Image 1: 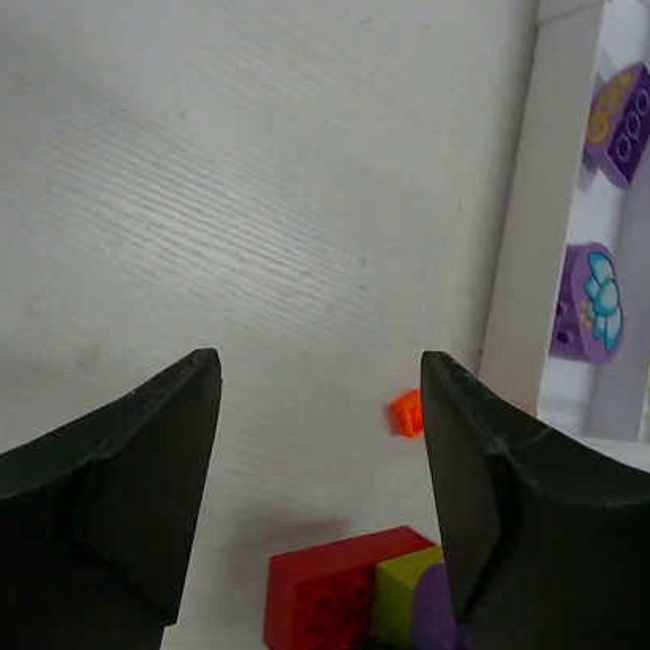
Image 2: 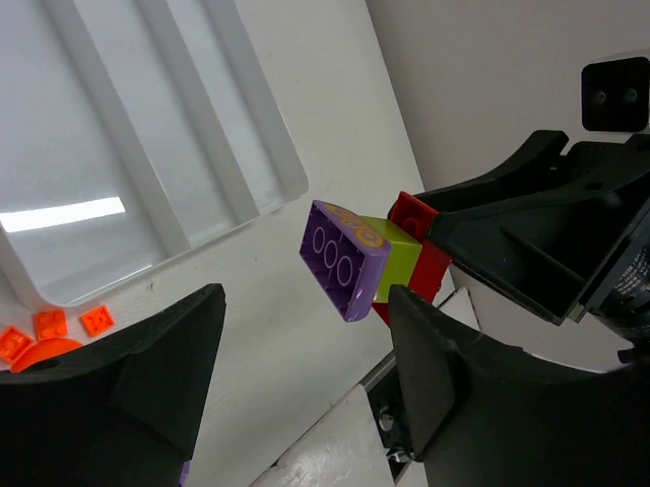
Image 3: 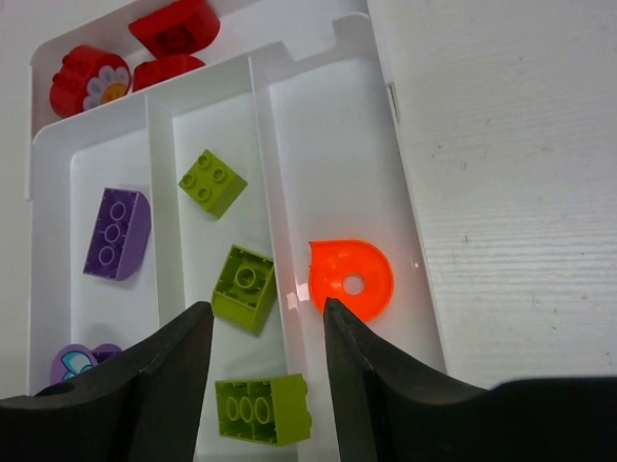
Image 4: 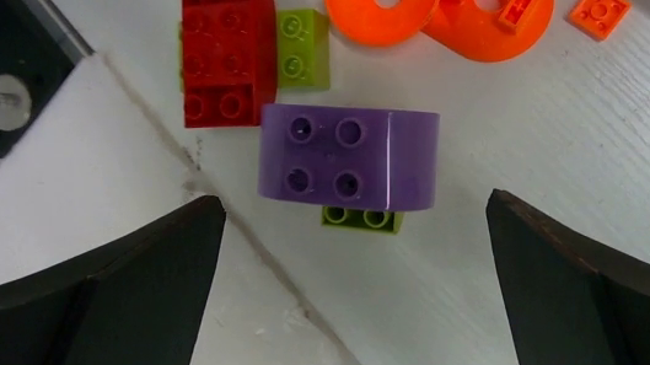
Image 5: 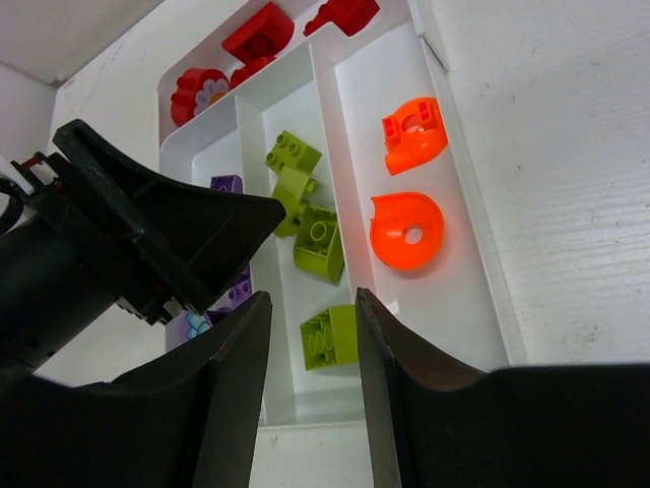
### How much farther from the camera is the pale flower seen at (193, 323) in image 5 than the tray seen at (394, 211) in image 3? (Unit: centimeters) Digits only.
6.8

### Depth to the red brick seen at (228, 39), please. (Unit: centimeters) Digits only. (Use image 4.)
18.3

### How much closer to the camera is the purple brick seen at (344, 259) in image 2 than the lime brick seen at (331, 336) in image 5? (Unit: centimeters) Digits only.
5.8

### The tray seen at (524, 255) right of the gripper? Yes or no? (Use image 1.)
yes

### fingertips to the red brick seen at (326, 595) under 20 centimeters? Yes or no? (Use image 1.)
yes

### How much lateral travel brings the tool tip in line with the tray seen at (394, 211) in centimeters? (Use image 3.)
right: 7.3

